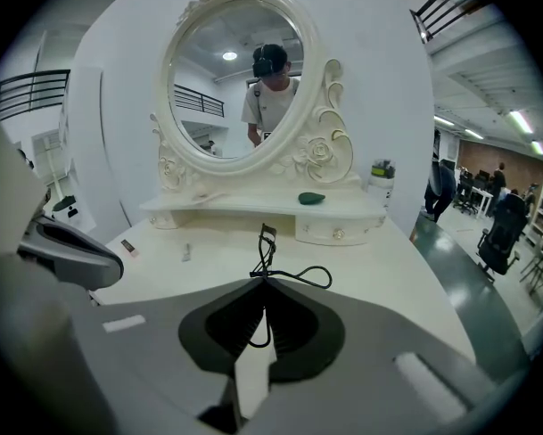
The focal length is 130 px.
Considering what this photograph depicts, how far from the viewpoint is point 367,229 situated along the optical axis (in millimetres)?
246

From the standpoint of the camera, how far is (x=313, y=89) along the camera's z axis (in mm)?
224

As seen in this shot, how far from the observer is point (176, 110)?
0.33m

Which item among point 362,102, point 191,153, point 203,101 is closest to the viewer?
point 362,102

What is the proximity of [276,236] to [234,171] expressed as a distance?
8.43 inches

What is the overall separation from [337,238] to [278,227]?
15.7cm

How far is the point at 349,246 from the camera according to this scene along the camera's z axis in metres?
0.27

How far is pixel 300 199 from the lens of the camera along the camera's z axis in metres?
0.27

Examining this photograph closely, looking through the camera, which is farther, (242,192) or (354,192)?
(242,192)

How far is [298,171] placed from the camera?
1.089 ft

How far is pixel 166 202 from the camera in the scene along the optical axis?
36.4cm

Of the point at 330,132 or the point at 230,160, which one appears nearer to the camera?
the point at 330,132

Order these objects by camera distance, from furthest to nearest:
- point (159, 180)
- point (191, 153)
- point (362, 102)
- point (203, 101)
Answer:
point (203, 101), point (159, 180), point (191, 153), point (362, 102)

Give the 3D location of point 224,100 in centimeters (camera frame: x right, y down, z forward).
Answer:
(-183.4, -458.6, 404.8)

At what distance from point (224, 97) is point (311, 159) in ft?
20.24

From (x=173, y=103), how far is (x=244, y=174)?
0.39m

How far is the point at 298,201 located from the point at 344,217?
97 mm

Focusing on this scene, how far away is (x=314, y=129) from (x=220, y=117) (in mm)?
5973

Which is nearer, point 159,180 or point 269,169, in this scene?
point 269,169

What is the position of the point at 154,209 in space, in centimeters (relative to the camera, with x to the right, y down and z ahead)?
(-37.0, -2.4, 34.5)

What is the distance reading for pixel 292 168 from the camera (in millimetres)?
332

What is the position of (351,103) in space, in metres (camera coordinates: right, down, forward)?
(0.190, -0.264, 0.229)

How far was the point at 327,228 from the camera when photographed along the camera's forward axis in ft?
0.84
